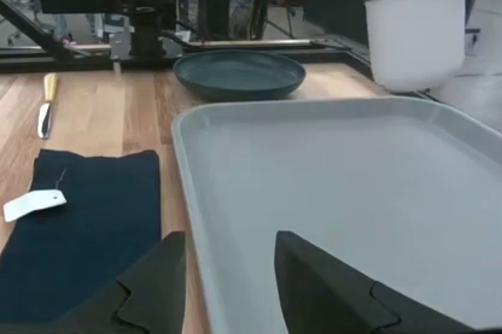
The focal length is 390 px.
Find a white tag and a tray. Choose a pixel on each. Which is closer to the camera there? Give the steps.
White tag: pixel (40, 199), depth ≈ 33.0 cm
Tray: pixel (407, 188), depth ≈ 37.4 cm
Comparison: 33.0 < 37.4
Closer to the camera: white tag
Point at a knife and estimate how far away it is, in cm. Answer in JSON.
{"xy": [51, 78], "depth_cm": 59.6}
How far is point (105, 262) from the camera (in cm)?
28.3
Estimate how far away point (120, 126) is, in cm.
49.2
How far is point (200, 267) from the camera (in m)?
0.257
